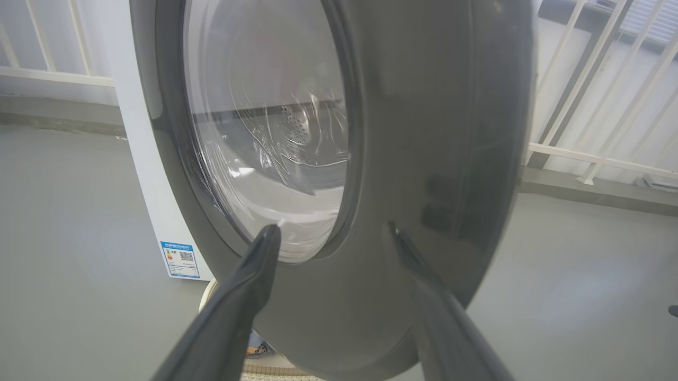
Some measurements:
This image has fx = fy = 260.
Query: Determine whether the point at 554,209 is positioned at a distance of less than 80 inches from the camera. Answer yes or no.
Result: Yes
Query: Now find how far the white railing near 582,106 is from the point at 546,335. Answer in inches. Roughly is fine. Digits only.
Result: 43
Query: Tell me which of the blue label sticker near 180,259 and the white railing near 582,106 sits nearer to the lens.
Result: blue label sticker
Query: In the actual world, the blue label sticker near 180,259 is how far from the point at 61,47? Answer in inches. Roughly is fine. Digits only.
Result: 47
